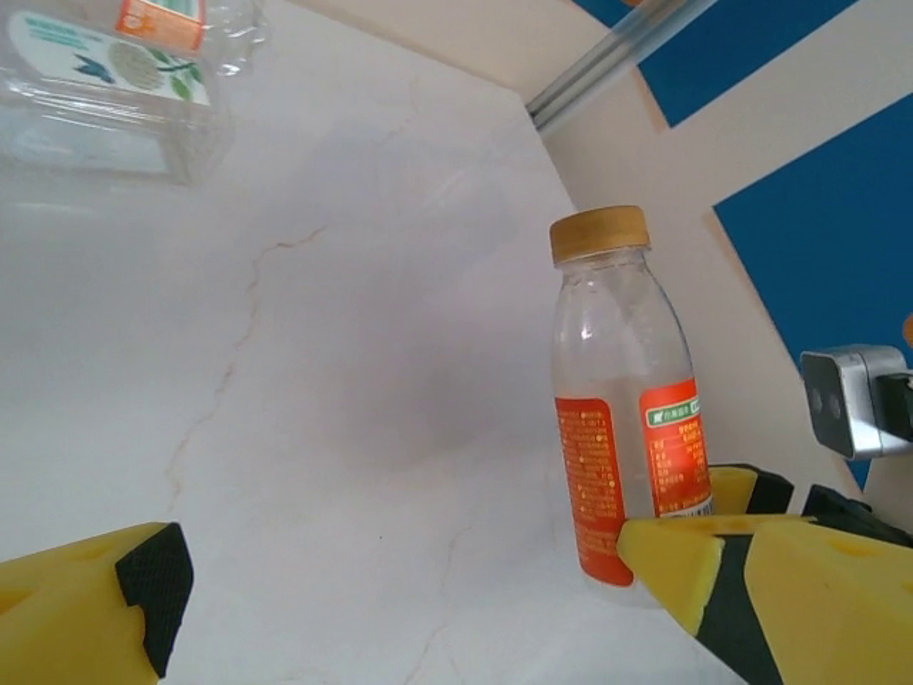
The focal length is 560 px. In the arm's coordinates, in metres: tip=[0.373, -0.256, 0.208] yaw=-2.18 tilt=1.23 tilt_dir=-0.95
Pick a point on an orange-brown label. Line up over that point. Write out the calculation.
Orange-brown label: at (585, 420)
Going straight down, the gripper lands at: (111, 665)
Gap right in the picture ≈ 0.104 m
Gap up in the picture ≈ 0.080 m
Picture right, in the arm's axes = (cos(yaw), sin(yaw)) = (cos(-2.18), sin(-2.18)) = (-0.572, -0.820)
Picture up, in the arm's axes = (-sin(yaw), cos(yaw)) = (0.820, -0.572)
Move = gap right × picture right + gap up × picture up = 0.104 × (-0.572, -0.820) + 0.080 × (0.820, -0.572) = (0.006, -0.131) m
Target = tip + move = (0.373, -0.256) + (0.006, -0.131) = (0.379, -0.387) m
Length of the move = √(0.006² + (-0.131)²) = 0.131 m
Already lined up (within 0.02 m)? 0.131 ≥ 0.02, so no
